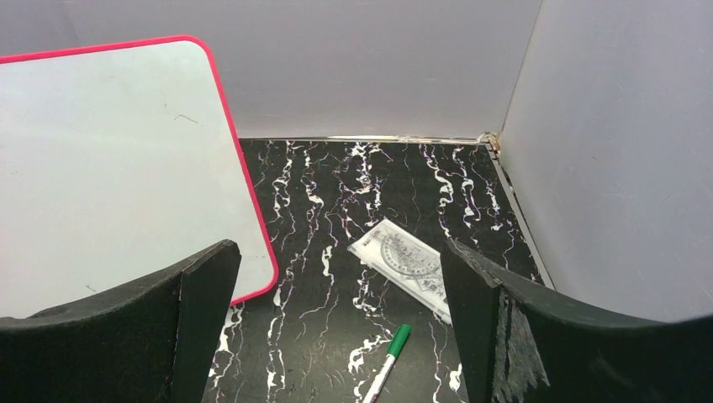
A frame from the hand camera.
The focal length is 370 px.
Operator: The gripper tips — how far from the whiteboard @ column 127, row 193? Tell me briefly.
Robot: Around 297 mm to the whiteboard @ column 127, row 193.
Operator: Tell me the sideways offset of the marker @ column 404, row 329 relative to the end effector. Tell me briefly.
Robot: 63 mm to the right, approximately.
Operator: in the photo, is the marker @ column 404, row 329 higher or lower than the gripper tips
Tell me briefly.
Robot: In the photo, the marker @ column 404, row 329 appears lower than the gripper tips.
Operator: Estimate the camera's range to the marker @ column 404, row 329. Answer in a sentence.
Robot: I'd say 414 mm.
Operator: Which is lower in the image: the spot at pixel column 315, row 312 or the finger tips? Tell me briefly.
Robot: The spot at pixel column 315, row 312 is lower in the image.
